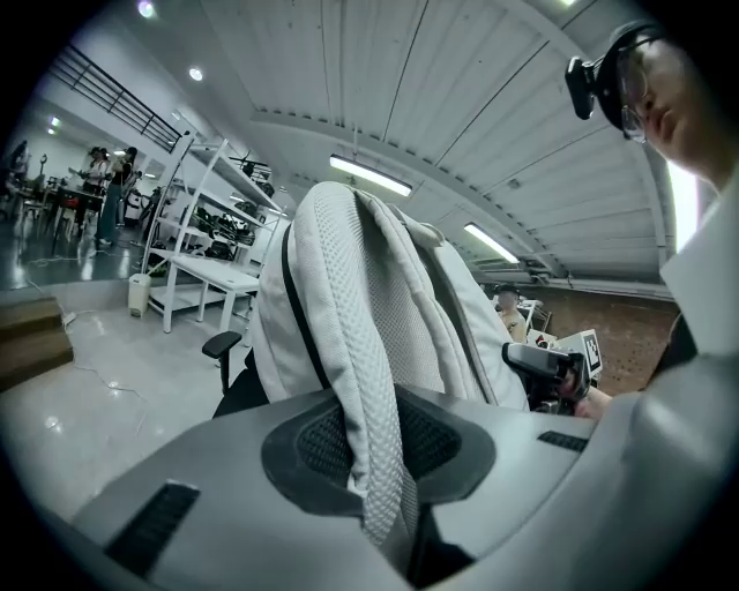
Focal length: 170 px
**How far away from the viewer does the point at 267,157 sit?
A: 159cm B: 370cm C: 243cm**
C: 243cm

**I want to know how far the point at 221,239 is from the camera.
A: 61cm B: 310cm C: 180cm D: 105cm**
C: 180cm

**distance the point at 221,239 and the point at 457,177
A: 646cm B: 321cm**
B: 321cm

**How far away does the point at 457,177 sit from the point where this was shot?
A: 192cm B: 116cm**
A: 192cm

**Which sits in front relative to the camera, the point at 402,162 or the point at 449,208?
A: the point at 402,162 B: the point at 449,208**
A: the point at 402,162

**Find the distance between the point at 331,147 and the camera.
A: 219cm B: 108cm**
A: 219cm

